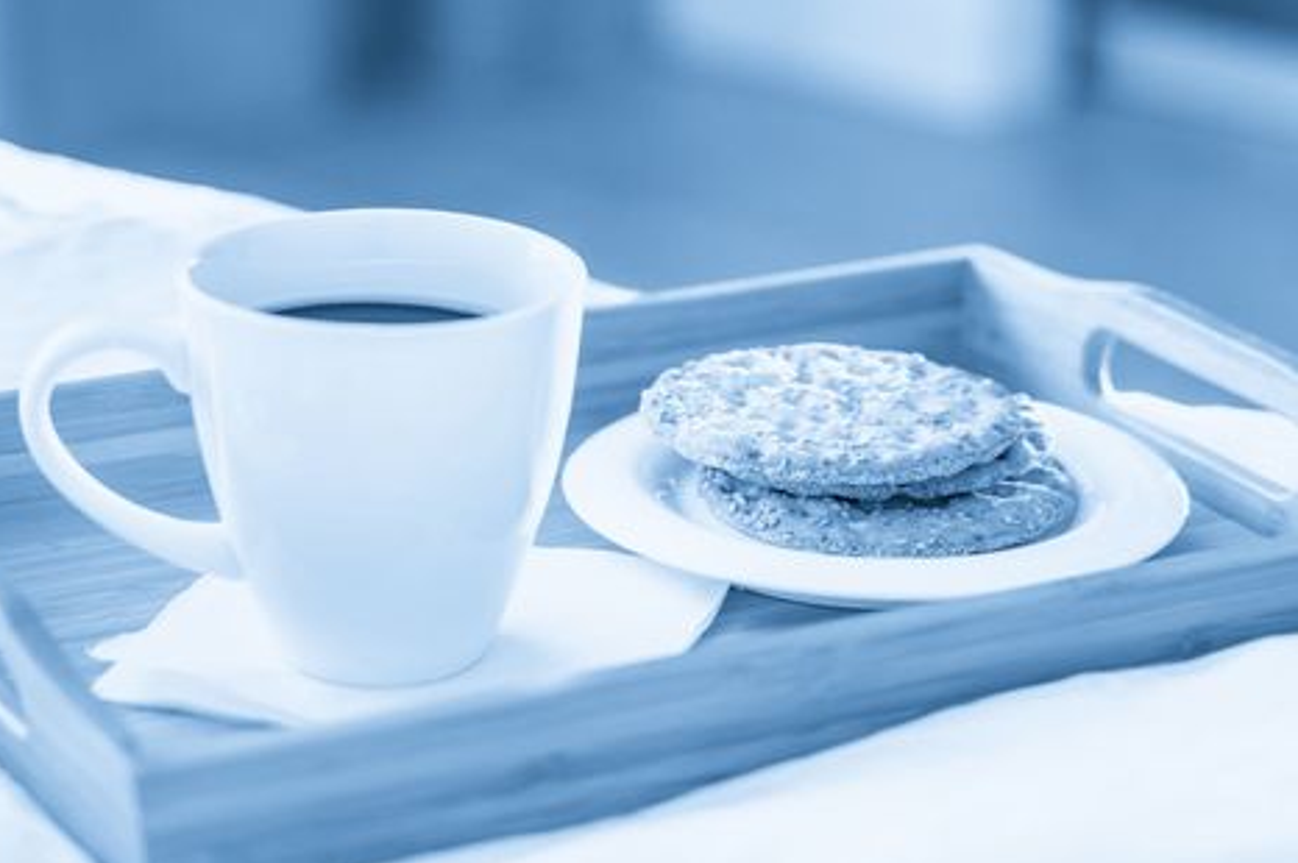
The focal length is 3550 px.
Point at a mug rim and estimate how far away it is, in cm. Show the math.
Position in the image: (396, 329)
Opposite edges: (185, 271), (586, 271)
Span in the image = 586 - 185 = 401 px
Physical span: about 9.0 cm
Depth = focal length * physical span / span in the image = 3550 * 9.0 / 401 = 79.7 cm
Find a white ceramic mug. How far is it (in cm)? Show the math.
Position in the image: (355, 427)
Opposite edges: (93, 516), (577, 343)
Span in the image = sqrt((577 - 93)^2 + (516 - 343)^2) = 514 px
Physical span: about 11.2 cm
Depth = focal length * physical span / span in the image = 3550 * 11.2 / 514 = 77.4 cm
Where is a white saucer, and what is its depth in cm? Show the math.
Position in the image: (714, 549)
Opposite edges: (575, 510), (1182, 521)
Span in the image = sqrt((1182 - 575)^2 + (521 - 510)^2) = 607 px
Physical span: about 14.7 cm
Depth = focal length * physical span / span in the image = 3550 * 14.7 / 607 = 86.0 cm
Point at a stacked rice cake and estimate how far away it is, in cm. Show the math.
Position in the image: (864, 449)
Opposite edges: (642, 410), (1076, 494)
Span in the image = sqrt((1076 - 642)^2 + (494 - 410)^2) = 442 px
Physical span: about 10.8 cm
Depth = focal length * physical span / span in the image = 3550 * 10.8 / 442 = 86.7 cm
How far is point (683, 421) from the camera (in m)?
0.876
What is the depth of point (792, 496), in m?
0.859
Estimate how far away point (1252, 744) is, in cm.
75.7
